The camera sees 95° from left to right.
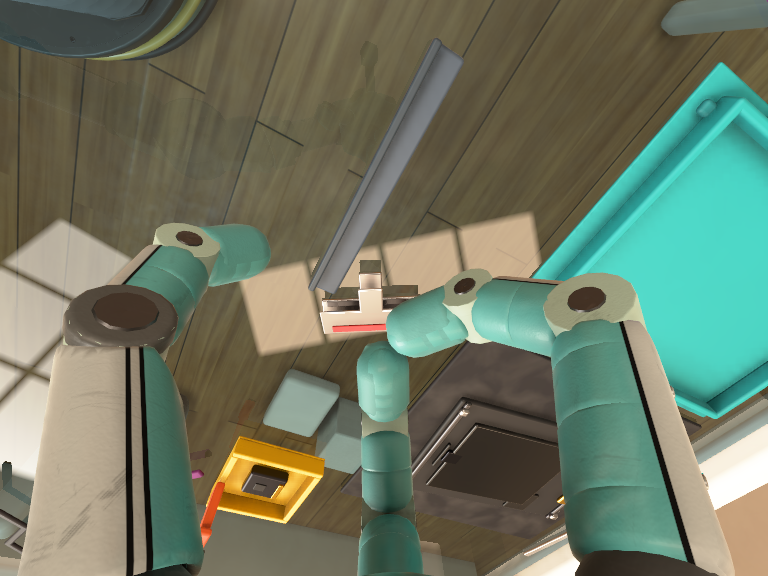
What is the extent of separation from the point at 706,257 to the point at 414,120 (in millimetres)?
283

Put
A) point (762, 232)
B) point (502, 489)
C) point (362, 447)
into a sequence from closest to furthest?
point (362, 447) < point (762, 232) < point (502, 489)

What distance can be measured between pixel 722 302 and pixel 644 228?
0.429 ft

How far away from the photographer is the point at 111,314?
0.066m

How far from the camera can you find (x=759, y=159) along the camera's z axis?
266 mm

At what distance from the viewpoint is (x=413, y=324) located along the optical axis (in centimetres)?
10.5

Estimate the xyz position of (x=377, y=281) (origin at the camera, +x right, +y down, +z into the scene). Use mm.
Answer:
(-6, -6, 311)

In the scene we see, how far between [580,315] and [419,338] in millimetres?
45

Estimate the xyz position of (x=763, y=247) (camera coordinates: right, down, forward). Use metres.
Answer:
(0.327, -0.035, 0.306)

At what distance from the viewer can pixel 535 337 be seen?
3.22 inches

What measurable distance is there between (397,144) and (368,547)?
0.228 meters

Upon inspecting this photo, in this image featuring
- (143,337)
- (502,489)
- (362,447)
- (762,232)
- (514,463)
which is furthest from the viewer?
(502,489)

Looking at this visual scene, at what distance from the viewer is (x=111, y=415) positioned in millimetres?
53

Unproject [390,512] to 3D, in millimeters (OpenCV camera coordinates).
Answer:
(2, 74, 116)

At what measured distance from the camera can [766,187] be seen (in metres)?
0.277

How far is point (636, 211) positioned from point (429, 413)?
27.7cm

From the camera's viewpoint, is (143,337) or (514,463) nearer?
(143,337)

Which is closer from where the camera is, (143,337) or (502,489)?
(143,337)

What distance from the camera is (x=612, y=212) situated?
11.18 inches

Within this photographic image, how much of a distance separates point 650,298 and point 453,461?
27.6 cm

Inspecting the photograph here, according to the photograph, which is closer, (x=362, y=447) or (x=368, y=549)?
(x=368, y=549)

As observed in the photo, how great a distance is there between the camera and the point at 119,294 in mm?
70

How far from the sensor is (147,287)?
3.01 inches
